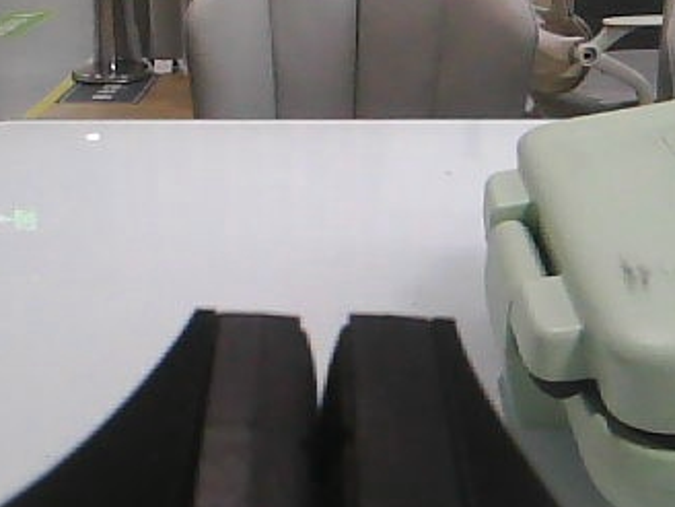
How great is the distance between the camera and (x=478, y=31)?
1.378m

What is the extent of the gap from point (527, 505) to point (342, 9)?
1.432m

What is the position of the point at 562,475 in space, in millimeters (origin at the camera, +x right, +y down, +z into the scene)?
(95, 93, 442)

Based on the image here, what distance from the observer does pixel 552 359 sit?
388 millimetres

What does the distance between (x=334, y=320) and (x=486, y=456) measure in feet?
1.605

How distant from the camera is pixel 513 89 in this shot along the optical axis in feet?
4.461

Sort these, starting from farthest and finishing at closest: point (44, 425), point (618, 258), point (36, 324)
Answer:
point (36, 324)
point (44, 425)
point (618, 258)

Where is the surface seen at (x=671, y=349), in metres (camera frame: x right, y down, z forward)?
(0.113, 0.032, 0.349)

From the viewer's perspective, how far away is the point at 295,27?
4.778ft

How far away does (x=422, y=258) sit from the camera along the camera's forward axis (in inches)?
25.93

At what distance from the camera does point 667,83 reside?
50.00 inches

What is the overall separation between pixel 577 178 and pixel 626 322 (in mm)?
131

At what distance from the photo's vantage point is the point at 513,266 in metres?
0.461

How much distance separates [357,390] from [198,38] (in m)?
1.328

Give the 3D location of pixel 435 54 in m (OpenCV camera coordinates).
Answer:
(0.141, -0.285, 1.433)

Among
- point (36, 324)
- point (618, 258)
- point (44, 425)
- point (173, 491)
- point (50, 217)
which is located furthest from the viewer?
point (50, 217)

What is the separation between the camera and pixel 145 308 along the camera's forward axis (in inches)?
23.34

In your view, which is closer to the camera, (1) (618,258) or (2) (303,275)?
(1) (618,258)

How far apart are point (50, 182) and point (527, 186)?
1.379ft

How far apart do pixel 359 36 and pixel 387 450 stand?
143.5 centimetres

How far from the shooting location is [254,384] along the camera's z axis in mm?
102

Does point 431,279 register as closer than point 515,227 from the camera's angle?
No

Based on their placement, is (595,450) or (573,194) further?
(573,194)
